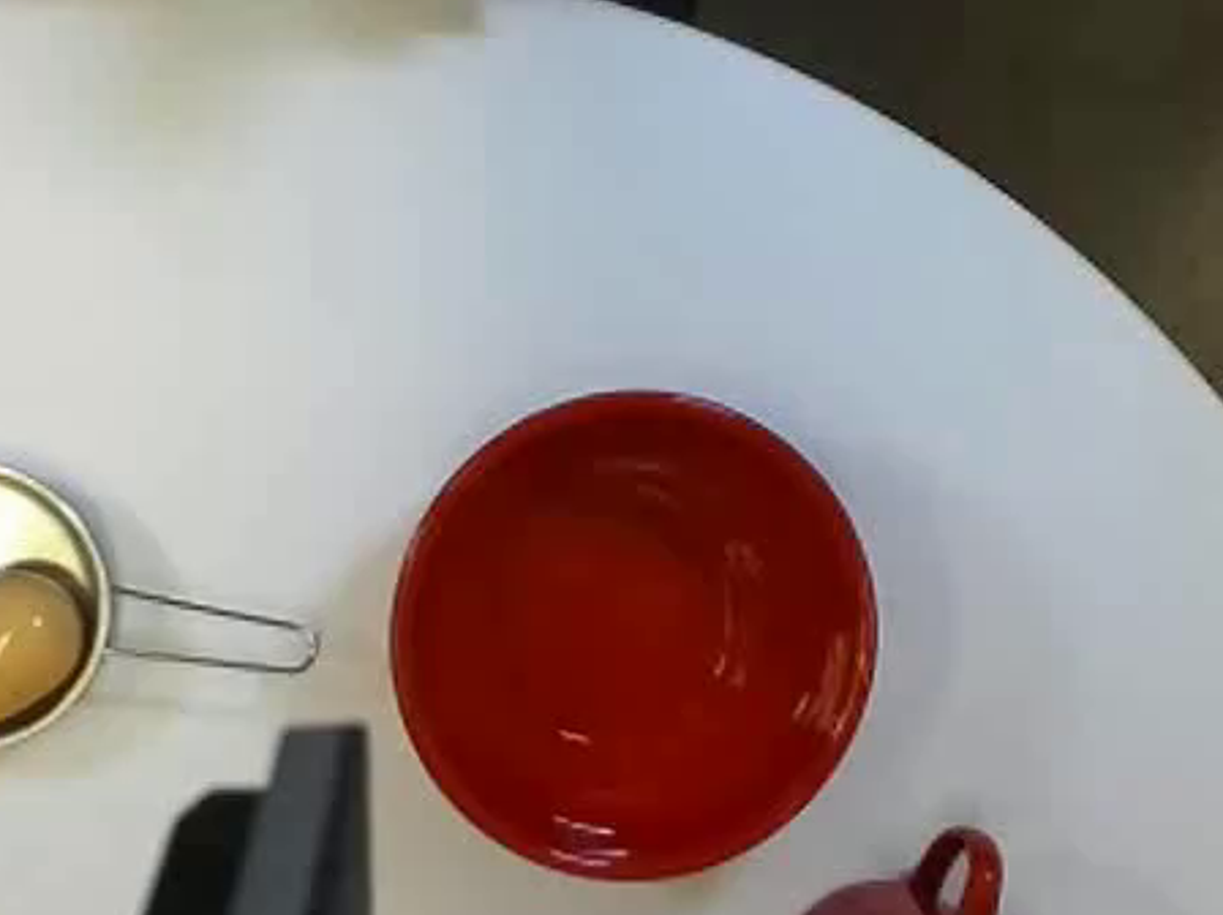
Tapping the egg at (1, 646) on its right edge sends it which way, toward the centre or away from the centre of the image?
=> away from the centre
Is it false that the red bowl at (630, 586) is smaller than the egg at (1, 646) in real life?
=> yes
